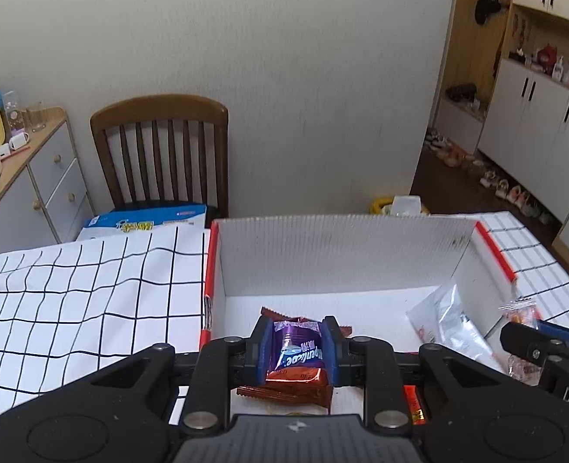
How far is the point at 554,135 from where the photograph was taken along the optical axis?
4.663ft

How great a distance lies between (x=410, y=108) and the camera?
3.458 feet

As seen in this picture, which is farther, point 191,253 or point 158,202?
point 158,202

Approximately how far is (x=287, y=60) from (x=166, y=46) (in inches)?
14.09

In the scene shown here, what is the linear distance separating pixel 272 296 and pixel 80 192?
2.839ft

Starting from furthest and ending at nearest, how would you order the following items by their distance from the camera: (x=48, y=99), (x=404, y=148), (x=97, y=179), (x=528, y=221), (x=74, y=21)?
(x=528, y=221)
(x=404, y=148)
(x=97, y=179)
(x=48, y=99)
(x=74, y=21)

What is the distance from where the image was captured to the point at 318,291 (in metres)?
0.348

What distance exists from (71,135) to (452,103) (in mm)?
2693

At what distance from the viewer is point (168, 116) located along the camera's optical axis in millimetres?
847

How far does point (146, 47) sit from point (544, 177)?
2200 millimetres

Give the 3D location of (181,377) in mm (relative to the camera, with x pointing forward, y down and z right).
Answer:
(89, 44, -32)

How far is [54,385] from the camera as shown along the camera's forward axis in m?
0.237

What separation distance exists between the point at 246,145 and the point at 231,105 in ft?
0.491

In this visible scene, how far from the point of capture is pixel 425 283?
35.4 centimetres

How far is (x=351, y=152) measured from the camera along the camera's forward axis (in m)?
1.130

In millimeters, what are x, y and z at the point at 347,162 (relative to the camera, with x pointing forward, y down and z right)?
(1151, -253, 228)

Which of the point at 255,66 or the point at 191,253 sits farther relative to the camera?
the point at 255,66

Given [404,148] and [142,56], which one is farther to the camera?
[404,148]

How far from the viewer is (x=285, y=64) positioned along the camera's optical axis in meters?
0.884

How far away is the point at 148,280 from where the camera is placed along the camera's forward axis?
1.138ft

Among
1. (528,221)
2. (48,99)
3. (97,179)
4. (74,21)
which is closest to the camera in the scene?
(74,21)

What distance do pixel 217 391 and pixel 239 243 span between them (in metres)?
0.229

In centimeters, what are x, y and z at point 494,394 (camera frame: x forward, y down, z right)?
(5.7, 3.8, 4.9)
